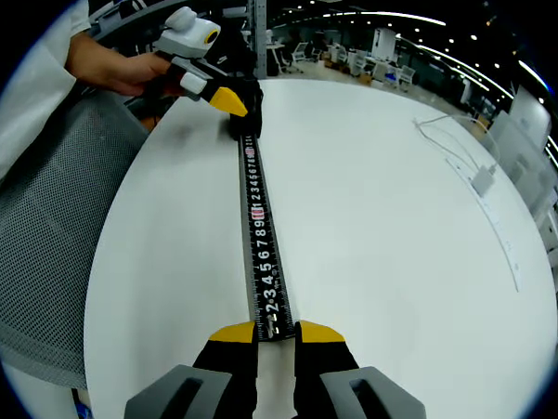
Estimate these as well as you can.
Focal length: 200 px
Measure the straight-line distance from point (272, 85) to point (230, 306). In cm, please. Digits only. 55.8
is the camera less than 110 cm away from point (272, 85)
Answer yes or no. Yes
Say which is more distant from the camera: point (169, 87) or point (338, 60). point (338, 60)
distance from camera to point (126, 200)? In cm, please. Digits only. 19.8
